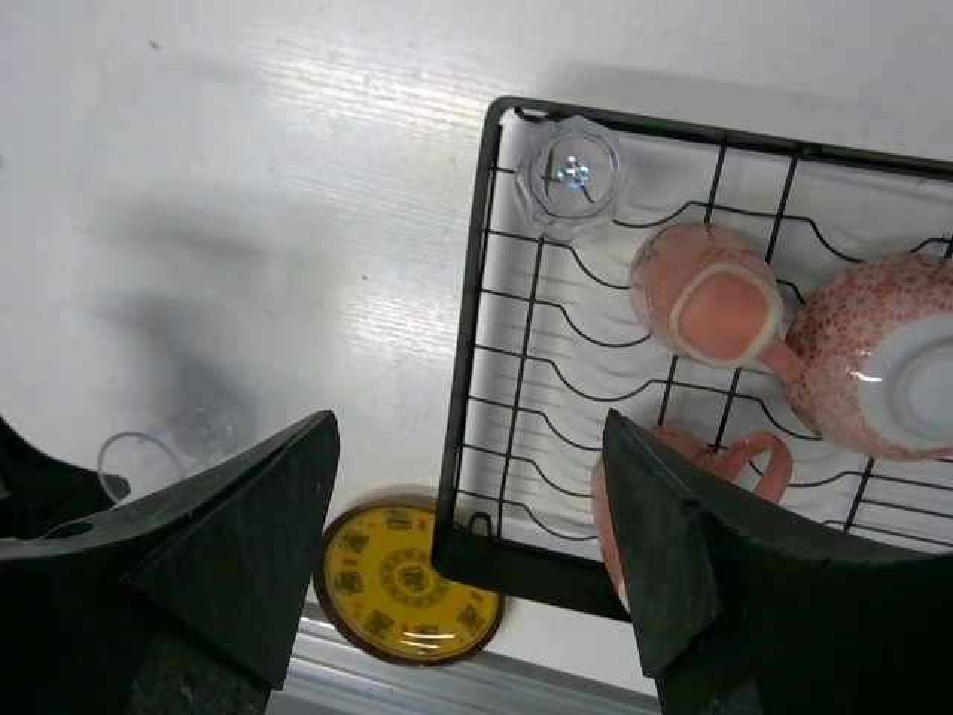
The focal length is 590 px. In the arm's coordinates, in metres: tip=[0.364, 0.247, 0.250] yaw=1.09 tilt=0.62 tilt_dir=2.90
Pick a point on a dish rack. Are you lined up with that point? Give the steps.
Dish rack: at (554, 349)
Going straight down, the gripper lands at: (545, 287)
Gap right in the picture ~ 0.006 m
Gap up in the picture ~ -0.038 m
Picture right, in the arm's axes = (cos(yaw), sin(yaw)) = (cos(1.09), sin(1.09)) = (0.462, 0.887)
Picture up, in the arm's axes = (-sin(yaw), cos(yaw)) = (-0.887, 0.462)
Move = gap right * picture right + gap up * picture up = 0.006 * (0.462, 0.887) + (-0.038) * (-0.887, 0.462) = (0.036, -0.012) m
New position = tip + move = (0.364, 0.247) + (0.036, -0.012) = (0.400, 0.235) m
Distance to move = sqrt(0.036**2 + (-0.012)**2) = 0.038 m
Lined up (within 0.02 m)? 0.038 >= 0.02, so no
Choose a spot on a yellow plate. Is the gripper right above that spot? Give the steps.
Yellow plate: at (389, 602)
Going straight down, the gripper lands at: (545, 287)
Gap right in the picture ~ -0.120 m
Gap up in the picture ~ -0.258 m
Picture right, in the arm's axes = (cos(yaw), sin(yaw)) = (cos(1.09), sin(1.09)) = (0.462, 0.887)
Picture up, in the arm's axes = (-sin(yaw), cos(yaw)) = (-0.887, 0.462)
Move = gap right * picture right + gap up * picture up = -0.120 * (0.462, 0.887) + (-0.258) * (-0.887, 0.462) = (0.173, -0.226) m
New position = tip + move = (0.364, 0.247) + (0.173, -0.226) = (0.537, 0.021) m
Distance to move = sqrt(0.173**2 + (-0.226)**2) = 0.285 m
Lined up (within 0.02 m)? 0.285 >= 0.02, so no
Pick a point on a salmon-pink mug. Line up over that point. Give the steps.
Salmon-pink mug: at (760, 443)
Going straight down, the gripper lands at: (545, 287)
Gap right in the picture ~ 0.125 m
Gap up in the picture ~ -0.079 m
Picture right, in the arm's axes = (cos(yaw), sin(yaw)) = (cos(1.09), sin(1.09)) = (0.462, 0.887)
Picture up, in the arm's axes = (-sin(yaw), cos(yaw)) = (-0.887, 0.462)
Move = gap right * picture right + gap up * picture up = 0.125 * (0.462, 0.887) + (-0.079) * (-0.887, 0.462) = (0.128, 0.074) m
New position = tip + move = (0.364, 0.247) + (0.128, 0.074) = (0.492, 0.321) m
Distance to move = sqrt(0.128**2 + 0.074**2) = 0.148 m
Lined up before moving (within 0.02 m)? 0.148 >= 0.02, so no
